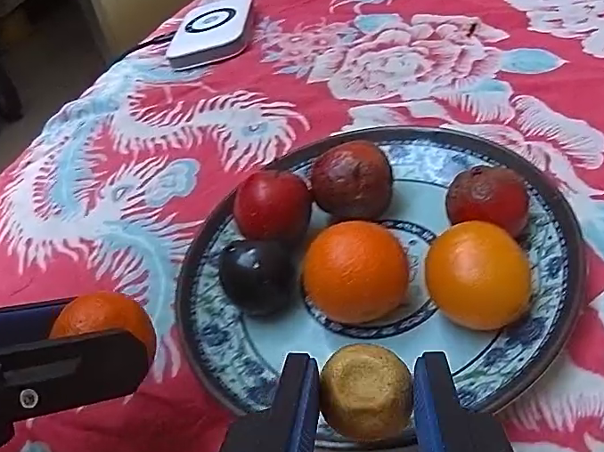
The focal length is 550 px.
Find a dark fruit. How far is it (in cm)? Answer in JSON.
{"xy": [350, 179], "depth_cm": 20.5}
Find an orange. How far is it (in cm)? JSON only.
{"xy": [474, 270], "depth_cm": 16.2}
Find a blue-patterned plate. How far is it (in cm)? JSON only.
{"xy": [236, 355], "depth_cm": 18.3}
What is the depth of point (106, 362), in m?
0.13
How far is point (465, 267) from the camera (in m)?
0.16
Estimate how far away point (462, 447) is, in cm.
8.8
